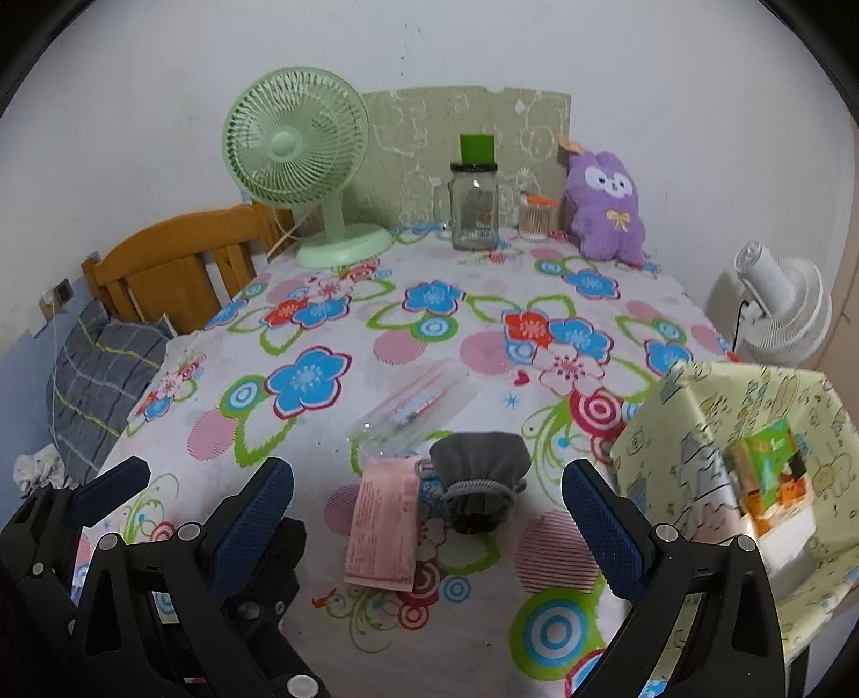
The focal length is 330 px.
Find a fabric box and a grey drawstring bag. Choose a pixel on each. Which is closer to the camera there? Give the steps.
Fabric box: at (693, 462), depth ≈ 10.4 cm
Grey drawstring bag: at (478, 478), depth ≈ 16.9 cm
Comparison: 10.4 < 16.9
Closer: fabric box
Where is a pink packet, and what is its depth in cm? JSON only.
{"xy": [384, 529], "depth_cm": 17.6}
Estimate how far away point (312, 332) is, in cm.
35.3
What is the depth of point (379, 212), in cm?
60.0
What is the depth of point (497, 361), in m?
0.295
